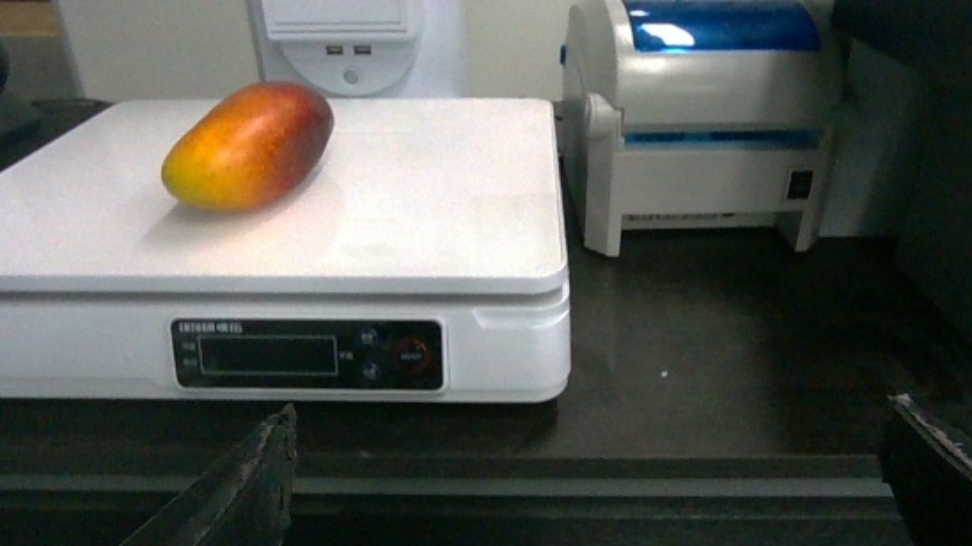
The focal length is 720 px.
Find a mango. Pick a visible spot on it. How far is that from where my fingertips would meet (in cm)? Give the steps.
Where the fingertips would meet: at (577, 433), depth ≈ 10.1 cm
Mango: at (258, 142), depth ≈ 37.0 cm
Forward = object depth - fingertip depth = 37.0 - 10.1 = 26.9 cm
Right of the fingertips ≈ -14.2 cm
Down from the fingertips ≈ -9.0 cm
Total distance = √(forward² + right² + down²) = √(26.9² + (-14.2)² + (-9.0)²) = 31.7 cm
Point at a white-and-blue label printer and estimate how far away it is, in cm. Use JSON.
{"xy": [703, 89], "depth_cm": 46.6}
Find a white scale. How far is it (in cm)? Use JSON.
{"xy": [132, 309], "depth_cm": 34.3}
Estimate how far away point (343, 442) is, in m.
0.361
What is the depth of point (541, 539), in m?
0.379
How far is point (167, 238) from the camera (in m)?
0.367
